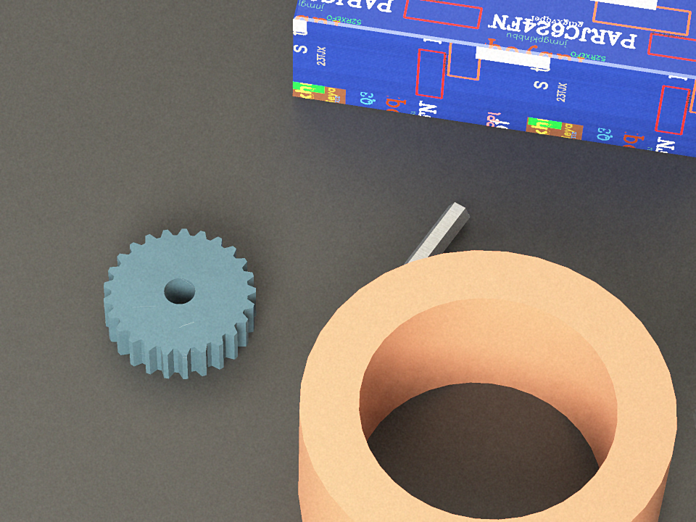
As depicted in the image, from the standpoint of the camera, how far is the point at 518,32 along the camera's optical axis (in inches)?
38.07

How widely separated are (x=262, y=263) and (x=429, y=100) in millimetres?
81

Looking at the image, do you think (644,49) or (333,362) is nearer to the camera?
(333,362)

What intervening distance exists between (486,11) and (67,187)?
0.148 meters

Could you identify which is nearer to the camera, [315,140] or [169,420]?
[169,420]

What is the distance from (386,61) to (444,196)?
48 mm

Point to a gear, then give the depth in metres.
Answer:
(169,323), 0.936 metres

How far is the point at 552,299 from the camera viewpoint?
0.903 m

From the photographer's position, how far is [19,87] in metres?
1.004

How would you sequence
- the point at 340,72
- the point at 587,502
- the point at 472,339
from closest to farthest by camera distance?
the point at 587,502 < the point at 472,339 < the point at 340,72

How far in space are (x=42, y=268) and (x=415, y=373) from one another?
0.128m

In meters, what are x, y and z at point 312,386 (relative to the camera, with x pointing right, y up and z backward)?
(-0.010, -0.037, -0.884)

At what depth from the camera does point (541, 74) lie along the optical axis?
970mm

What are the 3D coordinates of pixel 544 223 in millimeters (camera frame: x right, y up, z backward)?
(64, 12, -977)

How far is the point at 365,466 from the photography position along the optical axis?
34.21 inches

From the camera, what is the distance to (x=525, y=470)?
3.034 feet

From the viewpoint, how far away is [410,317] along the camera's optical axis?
0.898 meters

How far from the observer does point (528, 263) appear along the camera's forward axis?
910 millimetres
